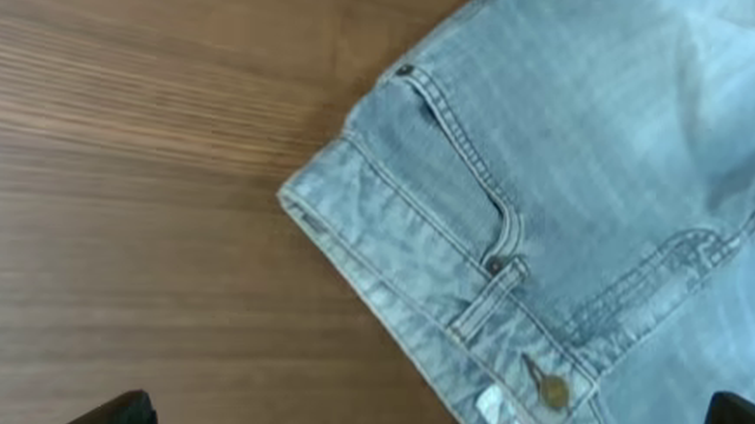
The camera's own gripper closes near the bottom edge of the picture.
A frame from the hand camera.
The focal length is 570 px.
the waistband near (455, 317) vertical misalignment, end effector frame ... down by 97 mm
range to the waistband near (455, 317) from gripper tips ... 191 mm
